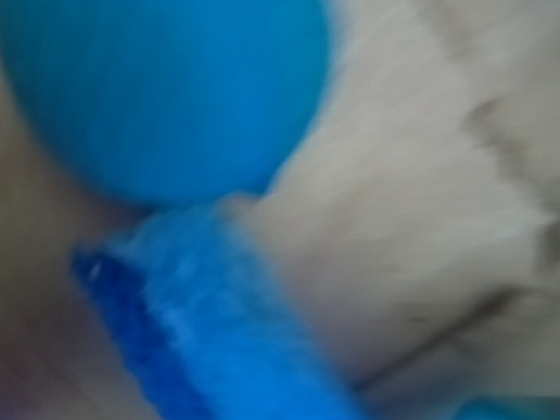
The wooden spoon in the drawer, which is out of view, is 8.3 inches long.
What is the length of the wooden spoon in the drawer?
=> The wooden spoon in the drawer is 8.3 inches long.
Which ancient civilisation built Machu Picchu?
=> The Inca civilisation
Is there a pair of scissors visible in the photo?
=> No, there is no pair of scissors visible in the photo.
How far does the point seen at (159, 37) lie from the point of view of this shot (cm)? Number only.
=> 5.6
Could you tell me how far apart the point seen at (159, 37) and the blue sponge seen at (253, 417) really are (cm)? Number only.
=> 4.5
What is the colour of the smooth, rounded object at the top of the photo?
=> The smooth, rounded object is blue.
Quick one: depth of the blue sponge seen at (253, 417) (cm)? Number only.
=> 6.1
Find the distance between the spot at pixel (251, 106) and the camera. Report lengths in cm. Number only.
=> 5.9
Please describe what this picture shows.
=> The picture is a blurry close-up of a smooth, rounded blue object beside a rough-textured blue object, both against a pale surface with dark marks.
